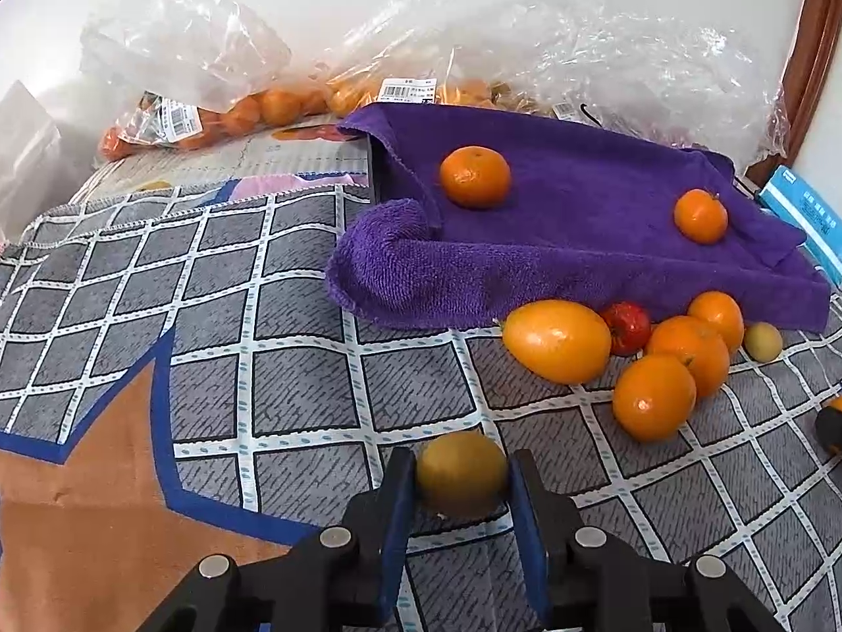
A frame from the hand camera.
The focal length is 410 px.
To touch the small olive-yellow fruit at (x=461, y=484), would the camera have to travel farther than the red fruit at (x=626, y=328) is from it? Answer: no
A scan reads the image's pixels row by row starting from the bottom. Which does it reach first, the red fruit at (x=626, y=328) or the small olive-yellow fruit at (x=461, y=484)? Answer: the small olive-yellow fruit
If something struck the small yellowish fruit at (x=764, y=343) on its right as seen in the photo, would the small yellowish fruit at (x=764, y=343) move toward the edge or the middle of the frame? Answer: the middle
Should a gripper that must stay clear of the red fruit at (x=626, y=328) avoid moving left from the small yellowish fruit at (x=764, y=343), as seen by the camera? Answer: yes
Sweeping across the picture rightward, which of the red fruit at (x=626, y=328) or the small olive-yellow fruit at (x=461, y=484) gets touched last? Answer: the red fruit
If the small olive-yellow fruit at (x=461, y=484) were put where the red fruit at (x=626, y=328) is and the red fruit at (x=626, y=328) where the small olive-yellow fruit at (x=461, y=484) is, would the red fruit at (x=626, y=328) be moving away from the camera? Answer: no
